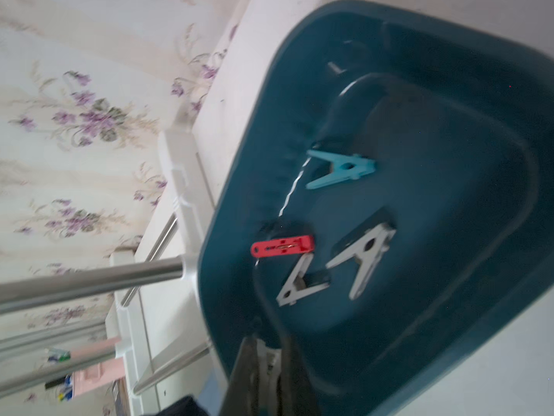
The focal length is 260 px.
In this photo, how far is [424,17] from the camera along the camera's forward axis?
0.335 feet

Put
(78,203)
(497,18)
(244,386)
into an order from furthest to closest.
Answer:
(78,203) → (497,18) → (244,386)

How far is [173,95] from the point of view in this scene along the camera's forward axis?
0.379 m

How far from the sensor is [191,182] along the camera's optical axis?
340 mm

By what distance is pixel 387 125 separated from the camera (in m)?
0.174

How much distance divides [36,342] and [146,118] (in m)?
0.780

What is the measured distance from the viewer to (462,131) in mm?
144

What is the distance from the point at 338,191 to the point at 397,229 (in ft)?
0.162

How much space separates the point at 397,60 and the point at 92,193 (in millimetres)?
509

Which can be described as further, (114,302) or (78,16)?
(114,302)

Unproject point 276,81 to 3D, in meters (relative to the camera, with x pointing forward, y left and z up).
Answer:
(0.172, 0.001, 0.079)

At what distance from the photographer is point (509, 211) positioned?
5.32 inches

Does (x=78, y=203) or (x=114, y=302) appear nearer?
(x=78, y=203)

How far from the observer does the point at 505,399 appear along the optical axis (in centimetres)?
14.0

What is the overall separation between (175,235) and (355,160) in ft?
1.056

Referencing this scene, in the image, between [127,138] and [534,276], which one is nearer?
[534,276]

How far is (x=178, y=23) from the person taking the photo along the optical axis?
314 mm

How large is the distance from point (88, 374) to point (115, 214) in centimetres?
34.6

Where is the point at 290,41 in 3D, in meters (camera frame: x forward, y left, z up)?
(0.158, -0.008, 0.095)

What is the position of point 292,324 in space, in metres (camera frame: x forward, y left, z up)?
(0.242, -0.014, -0.100)

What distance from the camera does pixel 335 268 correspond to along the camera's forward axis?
0.684 feet

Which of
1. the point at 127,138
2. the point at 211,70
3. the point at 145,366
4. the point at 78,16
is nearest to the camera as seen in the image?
the point at 78,16

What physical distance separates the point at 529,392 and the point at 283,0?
321mm
